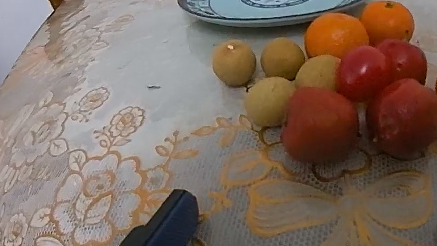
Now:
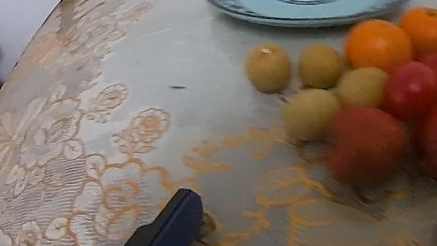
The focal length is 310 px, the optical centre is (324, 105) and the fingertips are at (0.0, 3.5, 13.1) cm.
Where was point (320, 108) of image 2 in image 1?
[277, 93]
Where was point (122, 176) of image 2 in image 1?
[100, 167]
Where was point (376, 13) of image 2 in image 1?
[339, 9]
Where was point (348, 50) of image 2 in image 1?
[307, 42]
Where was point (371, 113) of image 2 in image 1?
[321, 93]
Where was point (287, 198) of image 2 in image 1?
[248, 179]
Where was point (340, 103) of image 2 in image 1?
[295, 88]
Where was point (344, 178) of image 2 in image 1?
[299, 156]
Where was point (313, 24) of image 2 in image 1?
[280, 23]
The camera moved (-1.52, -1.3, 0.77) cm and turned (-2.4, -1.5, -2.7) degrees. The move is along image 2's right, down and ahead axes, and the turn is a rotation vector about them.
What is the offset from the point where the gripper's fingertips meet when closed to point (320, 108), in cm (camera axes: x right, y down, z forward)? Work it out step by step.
Same point in image 1: (277, 93)
Lens distortion: small
Without the rotation = (277, 93) rotated by (2.4, 1.5, 2.7) degrees = (286, 78)
Shift in x = 286 - 320 = -34 px
Pixels from centre = 286 - 324 = -38 px
Depth = (focal length · move right - pixels from centre · move ahead) / shift = (310 · (-1.52) - (-38) · 0.77) / (-34) = (-471.2 - (-29.26)) / (-34) = -441.94 / (-34) = 13.0 cm
Right of the camera = (x - centre x) · depth / focal length = (320 - 324) · 13.0 / 310 = -0.2 cm
Down from the camera = (y - centre y) · depth / focal length = (108 - 105) · 13.0 / 310 = 0.1 cm
From the fingertips = (right, down, depth) - fingertips = (-0.2, 0.1, 13.0) - (0.0, 3.5, 13.1) = (-0.2, -3.4, -0.1) cm
Between the fingers? no
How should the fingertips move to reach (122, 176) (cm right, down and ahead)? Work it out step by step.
Same point in image 1: (100, 167)
Lens distortion: significant, but it mostly cancels in the depth
Without the rotation = (100, 167) rotated by (2.4, 1.5, 2.7) degrees = (111, 142)
Shift in y = 142 - 176 = -34 px
Pixels from centre = 142 - 105 = 37 px
Depth = (focal length · move down - pixels from centre · move ahead) / shift = (310 · (-1.3) - 37 · 0.77) / (-34) = (-403 - 28.49) / (-34) = -431.49 / (-34) = 12.7 cm
Right of the camera ≈ -10.0 cm
Down from the camera ≈ 3.5 cm
From the fingertips = (right, down, depth) - fingertips = (-10.0, 3.5, 12.7) - (0.0, 3.5, 13.1) = (-10.0, 0.0, -0.4) cm
Between the fingers? no
